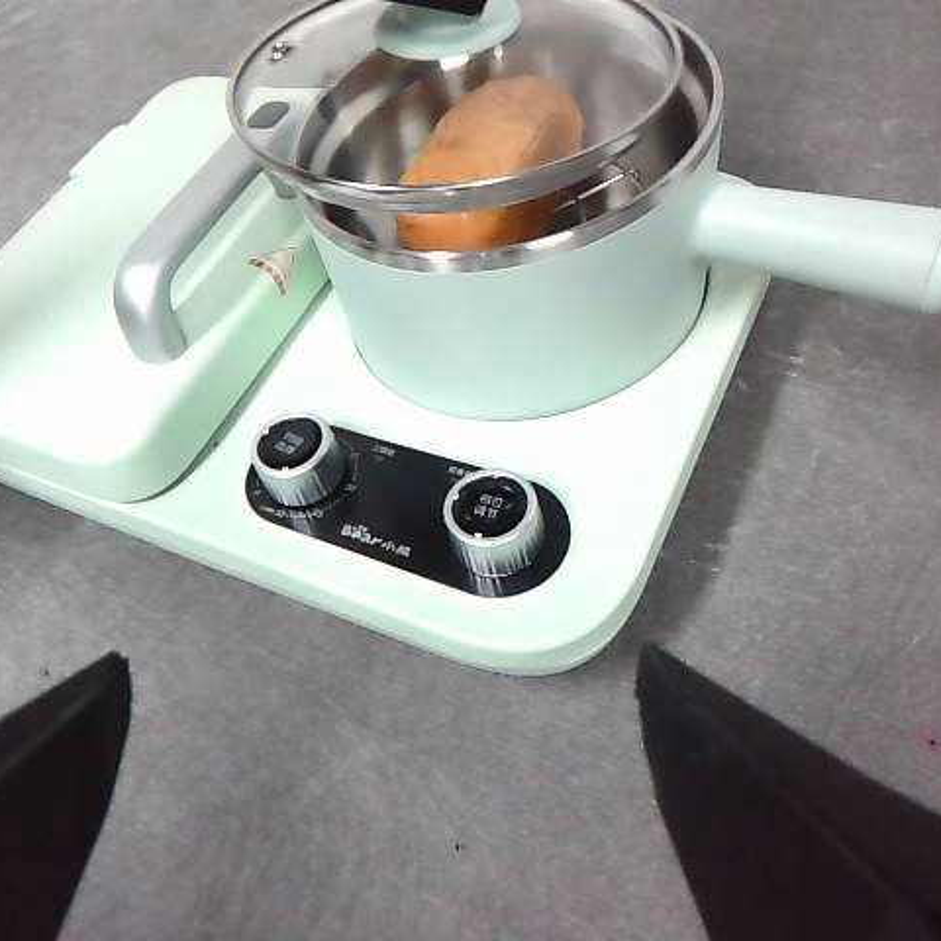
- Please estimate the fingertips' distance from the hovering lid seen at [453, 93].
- around 279 millimeters
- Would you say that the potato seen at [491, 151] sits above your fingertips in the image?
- yes
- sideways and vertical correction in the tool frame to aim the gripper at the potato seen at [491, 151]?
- right by 39 millimeters; up by 63 millimeters
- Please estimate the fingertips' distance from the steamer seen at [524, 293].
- around 200 millimeters
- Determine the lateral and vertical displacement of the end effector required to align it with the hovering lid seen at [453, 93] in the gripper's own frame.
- right by 27 millimeters; up by 83 millimeters
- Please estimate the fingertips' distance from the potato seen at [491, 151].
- around 244 millimeters
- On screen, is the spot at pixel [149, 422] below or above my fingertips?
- above
